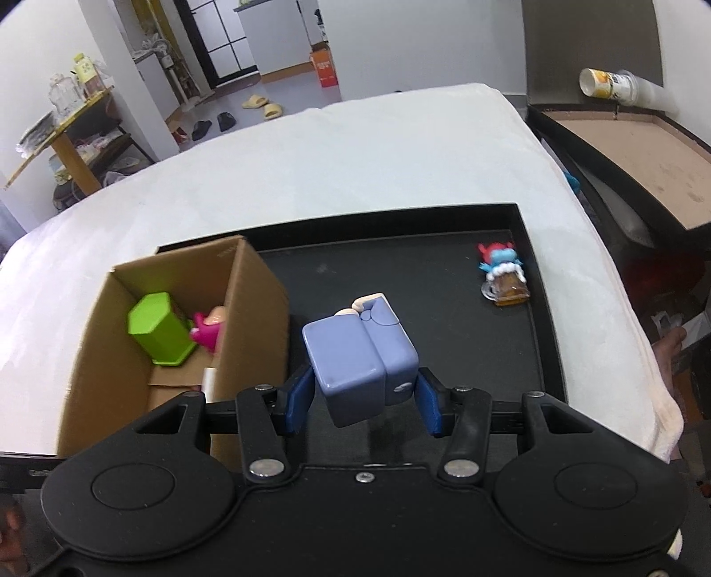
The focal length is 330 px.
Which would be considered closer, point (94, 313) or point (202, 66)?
point (94, 313)

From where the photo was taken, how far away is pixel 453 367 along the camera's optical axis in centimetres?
23.4

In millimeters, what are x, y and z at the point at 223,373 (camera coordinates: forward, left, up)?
(167, 77, -44)

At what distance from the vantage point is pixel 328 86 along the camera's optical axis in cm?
181.7

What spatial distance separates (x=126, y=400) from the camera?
0.229 meters

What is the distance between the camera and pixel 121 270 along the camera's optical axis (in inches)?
9.20

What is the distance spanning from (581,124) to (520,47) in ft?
3.542

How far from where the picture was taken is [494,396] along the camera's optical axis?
215 millimetres

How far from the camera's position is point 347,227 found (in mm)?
310

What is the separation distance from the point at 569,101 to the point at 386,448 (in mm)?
712

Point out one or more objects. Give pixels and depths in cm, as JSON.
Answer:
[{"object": "amber mug", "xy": [505, 278], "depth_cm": 24.5}]

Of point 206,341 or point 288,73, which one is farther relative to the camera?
point 288,73

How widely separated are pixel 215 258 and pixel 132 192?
0.570m

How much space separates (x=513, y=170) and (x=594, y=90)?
1.238 ft

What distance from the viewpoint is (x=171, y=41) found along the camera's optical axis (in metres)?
2.010

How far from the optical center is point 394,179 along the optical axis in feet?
1.245

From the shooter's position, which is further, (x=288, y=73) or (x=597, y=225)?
(x=288, y=73)

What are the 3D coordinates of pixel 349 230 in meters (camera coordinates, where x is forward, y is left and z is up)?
(0.313, 0.014, 0.061)
